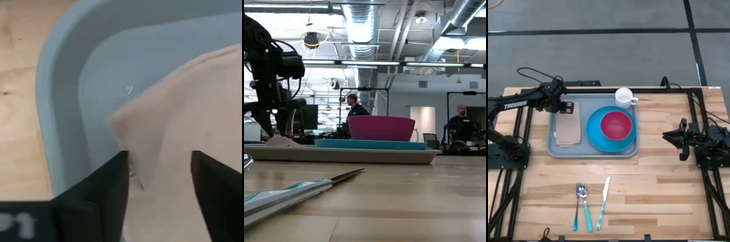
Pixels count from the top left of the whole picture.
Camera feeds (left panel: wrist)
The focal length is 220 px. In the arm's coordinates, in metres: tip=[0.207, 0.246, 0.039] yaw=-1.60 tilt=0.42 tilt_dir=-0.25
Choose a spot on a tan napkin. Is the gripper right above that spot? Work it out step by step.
Tan napkin: at (208, 115)
Going straight down, the gripper lands at: (153, 155)
Error right in the picture ≈ 0.038 m
Error up in the picture ≈ 0.027 m
Picture right, in the arm's axes = (cos(yaw), sin(yaw)) = (cos(-1.60), sin(-1.60)) = (-0.029, -1.000)
Picture up, in the arm's axes = (-sin(yaw), cos(yaw)) = (1.000, -0.029)
Move = error right × picture right + error up × picture up = 0.038 × (-0.029, -1.000) + 0.027 × (1.000, -0.029) = (0.026, -0.039) m
Goal = tip + move = (0.207, 0.246) + (0.026, -0.039) = (0.233, 0.207) m
Length of the move = √(0.026² + (-0.039)²) = 0.047 m
Lined up (within 0.02 m)? 0.047 ≥ 0.02, so no
